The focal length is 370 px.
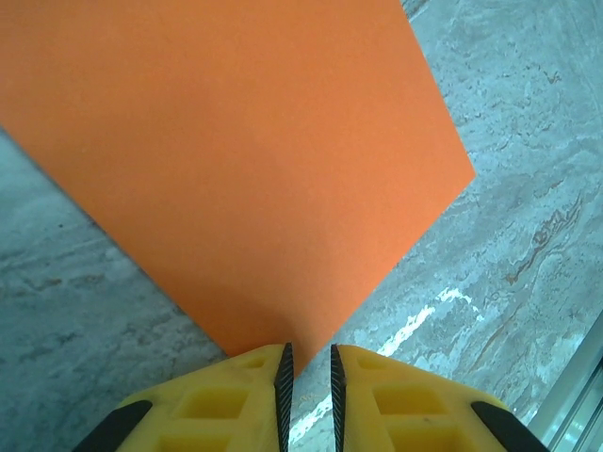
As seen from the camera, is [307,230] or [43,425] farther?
[307,230]

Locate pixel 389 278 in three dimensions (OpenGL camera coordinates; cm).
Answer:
(2.6, -1.6, -11.4)

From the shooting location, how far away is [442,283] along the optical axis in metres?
0.130

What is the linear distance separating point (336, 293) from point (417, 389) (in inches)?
1.51

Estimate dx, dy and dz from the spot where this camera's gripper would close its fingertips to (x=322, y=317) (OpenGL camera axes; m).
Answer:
(0.003, 0.010, -0.008)

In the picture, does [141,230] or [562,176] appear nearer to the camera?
[141,230]

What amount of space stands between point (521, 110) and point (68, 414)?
17.4 centimetres

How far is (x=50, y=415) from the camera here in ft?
0.221

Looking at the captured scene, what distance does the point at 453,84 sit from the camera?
0.122 m

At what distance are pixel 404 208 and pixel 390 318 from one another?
35 mm

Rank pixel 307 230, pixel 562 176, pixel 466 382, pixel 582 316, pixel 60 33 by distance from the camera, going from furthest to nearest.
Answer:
pixel 582 316 → pixel 562 176 → pixel 466 382 → pixel 307 230 → pixel 60 33

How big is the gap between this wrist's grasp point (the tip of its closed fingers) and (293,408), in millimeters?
15

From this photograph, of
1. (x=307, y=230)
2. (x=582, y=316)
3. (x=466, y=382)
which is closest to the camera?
(x=307, y=230)

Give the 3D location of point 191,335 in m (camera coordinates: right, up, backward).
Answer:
(-0.025, -0.024, -0.081)

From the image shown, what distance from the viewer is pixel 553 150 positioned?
0.167 metres

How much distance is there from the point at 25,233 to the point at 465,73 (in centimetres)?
13.1

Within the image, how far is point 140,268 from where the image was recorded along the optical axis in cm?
7.4

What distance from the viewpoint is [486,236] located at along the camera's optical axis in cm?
14.3

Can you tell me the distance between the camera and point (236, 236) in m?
0.084

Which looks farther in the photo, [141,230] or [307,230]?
[307,230]

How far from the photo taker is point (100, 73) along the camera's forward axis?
0.066 metres

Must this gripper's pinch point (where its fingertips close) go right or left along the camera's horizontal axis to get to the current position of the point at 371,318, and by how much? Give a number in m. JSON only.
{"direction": "right", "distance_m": 0.018}

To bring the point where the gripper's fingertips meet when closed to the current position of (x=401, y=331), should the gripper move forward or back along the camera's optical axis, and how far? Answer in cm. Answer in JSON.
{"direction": "forward", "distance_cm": 2.7}

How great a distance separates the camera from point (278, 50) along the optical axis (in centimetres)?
8.5

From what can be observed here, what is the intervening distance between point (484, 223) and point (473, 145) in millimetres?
31

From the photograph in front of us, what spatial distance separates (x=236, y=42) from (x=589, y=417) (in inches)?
11.49

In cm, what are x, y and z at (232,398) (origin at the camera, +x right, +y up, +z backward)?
(-1.4, -3.3, -6.9)
